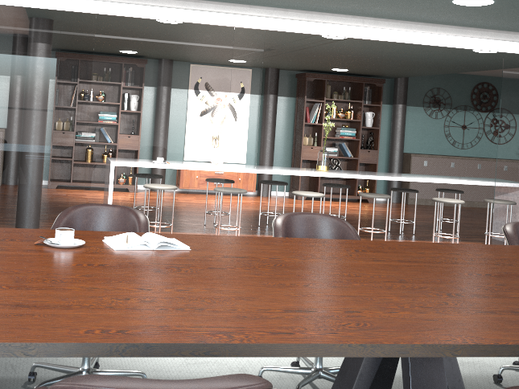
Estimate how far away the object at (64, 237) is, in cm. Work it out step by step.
Edge pixels: (42, 242), (85, 242)
Physical span ≈ 14.8 cm
Span in pixels = 85 - 42 = 43 px
Focal length ≈ 710 px
Depth = focal length × physical span / span in pixels = 710 × 14.8 / 43 = 244.4 cm
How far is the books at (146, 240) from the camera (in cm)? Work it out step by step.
Edge pixels: (103, 242), (183, 242)
Physical span ≈ 29.1 cm
Span in pixels = 183 - 103 = 80 px
Depth = focal length × physical span / span in pixels = 710 × 29.1 / 80 = 258.3 cm
